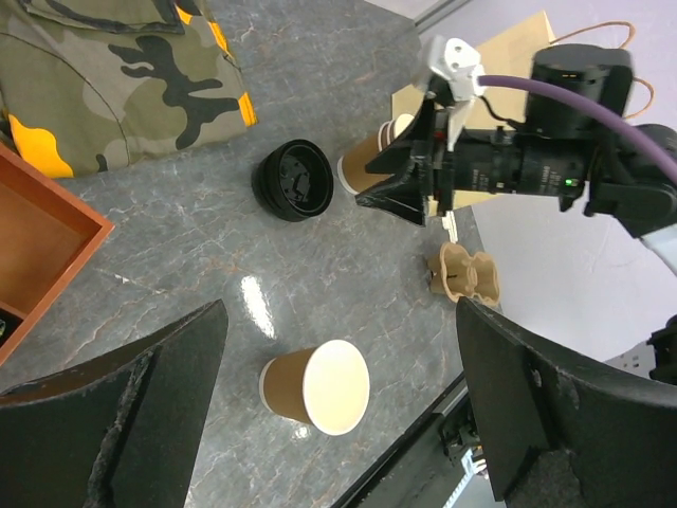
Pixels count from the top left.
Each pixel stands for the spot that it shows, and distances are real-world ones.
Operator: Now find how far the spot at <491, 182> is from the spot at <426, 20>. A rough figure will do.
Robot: roughly 70 centimeters
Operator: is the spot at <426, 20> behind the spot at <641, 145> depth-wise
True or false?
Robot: true
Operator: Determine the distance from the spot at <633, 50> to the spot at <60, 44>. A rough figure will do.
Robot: roughly 84 centimeters
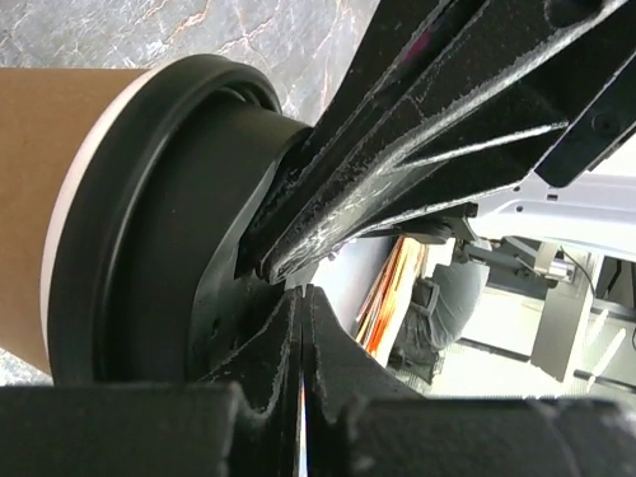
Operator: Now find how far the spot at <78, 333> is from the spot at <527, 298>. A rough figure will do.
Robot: roughly 443 centimeters
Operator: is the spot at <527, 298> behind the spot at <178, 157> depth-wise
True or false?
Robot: true
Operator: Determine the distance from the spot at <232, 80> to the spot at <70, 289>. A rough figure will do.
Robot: roughly 5 centimeters
